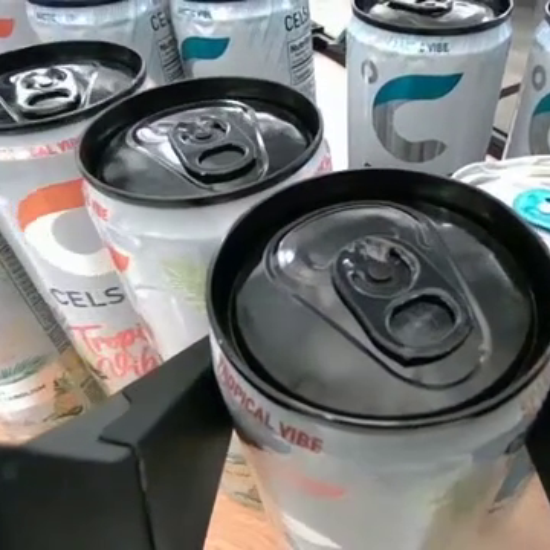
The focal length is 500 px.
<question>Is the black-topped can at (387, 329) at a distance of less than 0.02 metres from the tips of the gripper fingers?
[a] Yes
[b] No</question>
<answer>[b]</answer>
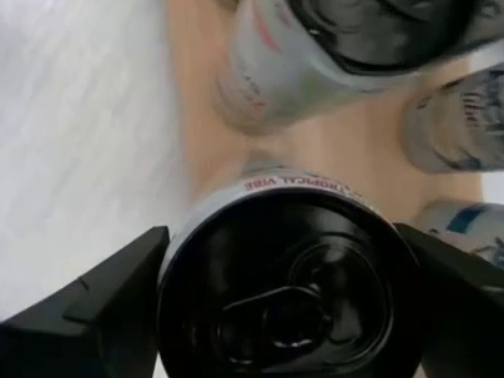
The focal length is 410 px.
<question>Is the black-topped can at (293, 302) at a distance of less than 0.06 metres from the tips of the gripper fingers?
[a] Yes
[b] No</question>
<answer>[a]</answer>
